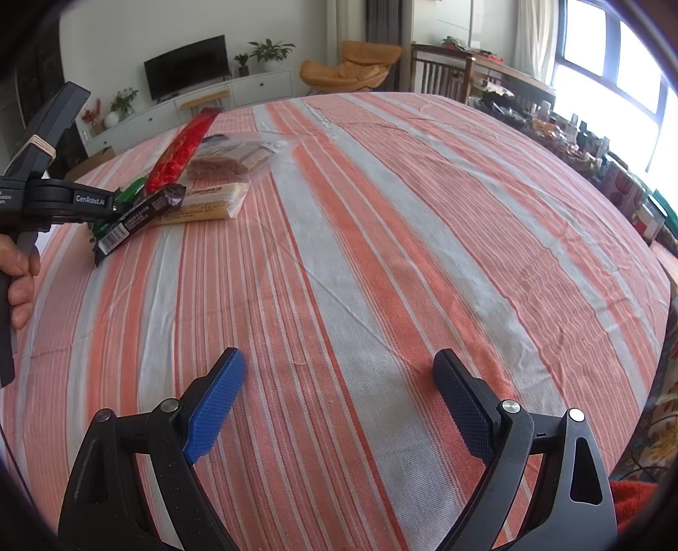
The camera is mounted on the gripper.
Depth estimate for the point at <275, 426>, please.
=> 0.099 m
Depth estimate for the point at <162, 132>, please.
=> 1.886 m
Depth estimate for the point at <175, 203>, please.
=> 0.182 m
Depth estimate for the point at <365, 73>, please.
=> 1.426 m
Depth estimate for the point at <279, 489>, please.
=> 0.080 m
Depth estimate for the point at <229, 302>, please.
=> 0.141 m
